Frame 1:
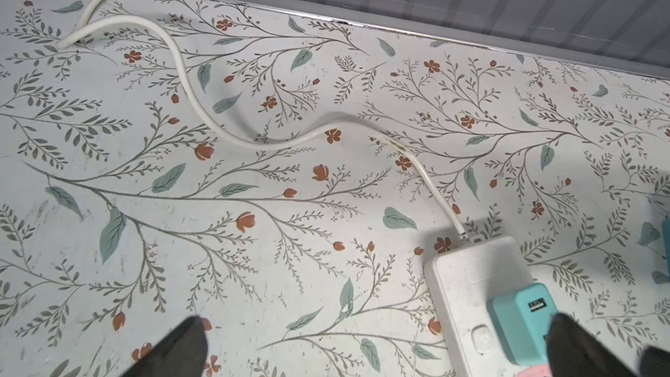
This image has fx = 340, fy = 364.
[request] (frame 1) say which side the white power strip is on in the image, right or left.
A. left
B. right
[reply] B
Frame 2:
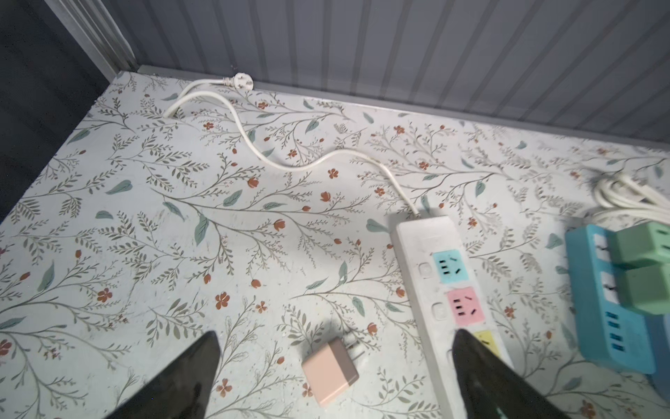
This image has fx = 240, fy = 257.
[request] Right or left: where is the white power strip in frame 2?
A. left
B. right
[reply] B
